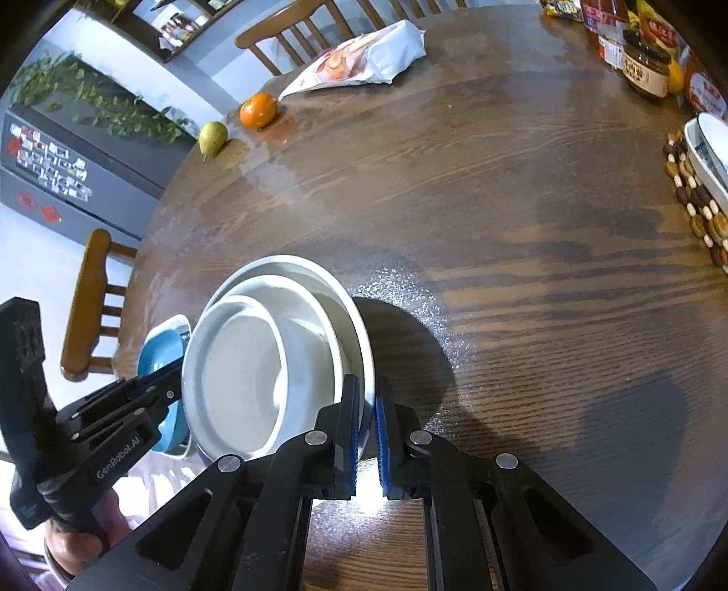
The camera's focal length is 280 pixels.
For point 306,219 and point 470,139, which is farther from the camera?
point 306,219
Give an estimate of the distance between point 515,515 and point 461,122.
25.7 centimetres
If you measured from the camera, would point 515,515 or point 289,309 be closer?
point 515,515
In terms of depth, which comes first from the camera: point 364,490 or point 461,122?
point 364,490
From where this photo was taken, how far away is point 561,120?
14.6 centimetres
